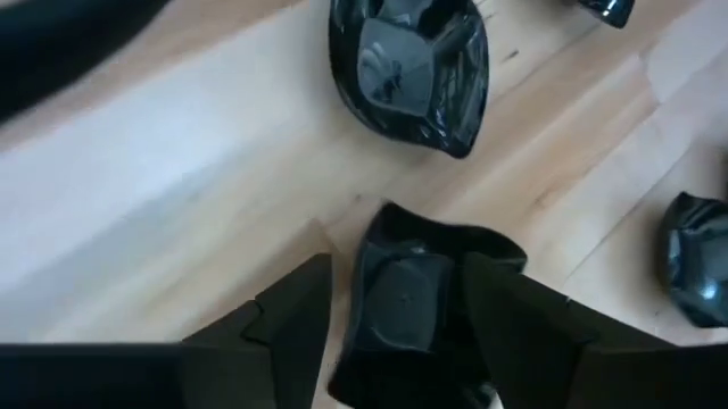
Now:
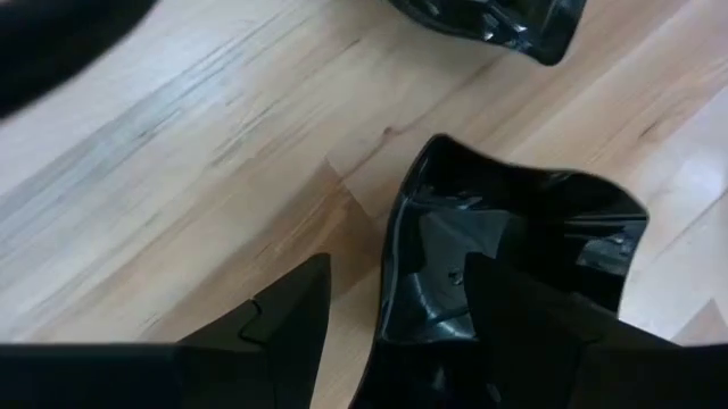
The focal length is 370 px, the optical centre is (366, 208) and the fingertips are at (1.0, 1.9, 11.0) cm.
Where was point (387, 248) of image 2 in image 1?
[356, 277]
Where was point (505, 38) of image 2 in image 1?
[433, 140]
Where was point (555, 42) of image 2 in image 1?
[464, 144]
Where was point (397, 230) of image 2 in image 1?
[363, 265]
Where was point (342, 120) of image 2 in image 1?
[327, 190]
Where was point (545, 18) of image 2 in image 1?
[459, 129]
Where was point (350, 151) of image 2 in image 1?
[332, 210]
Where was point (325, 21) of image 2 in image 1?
[319, 125]
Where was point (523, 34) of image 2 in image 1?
[445, 138]
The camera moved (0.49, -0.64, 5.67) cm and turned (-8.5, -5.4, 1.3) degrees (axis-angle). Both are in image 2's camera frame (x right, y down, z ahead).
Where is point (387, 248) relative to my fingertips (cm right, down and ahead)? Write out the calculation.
Same point in image 1: (356, 277)
Lens distortion: small
Corrected for the turn = (356, 277) rotated by (8.5, 5.4, -1.3) degrees = (392, 221)
Shift in y = 221 - 248 = -27 px
Pixels from centre = 221 - 208 = 13 px
Depth = (focal length * move down - pixels from centre * move ahead) / shift = (370 * (-0.64) - 13 * 5.67) / (-27) = (-236.8 - 73.71) / (-27) = -310.51 / (-27) = 11.5 cm
Right of the camera = (x - centre x) * depth / focal length = (387 - 366) * 11.5 / 370 = 0.7 cm
Down from the camera = (y - centre y) * depth / focal length = (248 - 208) * 11.5 / 370 = 1.2 cm
From the fingertips = (right, down, depth) - fingertips = (0.7, 1.2, 11.5) - (1.0, 1.9, 11.0) = (-0.3, -0.7, 0.5) cm
Would the fingertips close on that exact spot? maybe
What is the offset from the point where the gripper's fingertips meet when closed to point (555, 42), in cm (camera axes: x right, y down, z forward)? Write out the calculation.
Same point in image 1: (464, 144)
Lens distortion: small
Corrected for the turn = (464, 144) rotated by (8.5, 5.4, -1.3) degrees = (505, 80)
Shift in x = 505 - 555 = -50 px
Pixels from centre = 505 - 366 = 139 px
Depth = (focal length * move right - pixels from centre * move ahead) / shift = (370 * 0.49 - 139 * 5.67) / (-50) = (181.3 - 788.13) / (-50) = -606.83 / (-50) = 12.1 cm
Right of the camera = (x - centre x) * depth / focal length = (555 - 366) * 12.1 / 370 = 6.2 cm
Down from the camera = (y - centre y) * depth / focal length = (42 - 208) * 12.1 / 370 = -5.4 cm
From the fingertips = (right, down, depth) - fingertips = (6.2, -5.4, 12.1) - (1.0, 1.9, 11.0) = (5.2, -7.3, 1.1) cm
Would the fingertips close on that exact spot? no
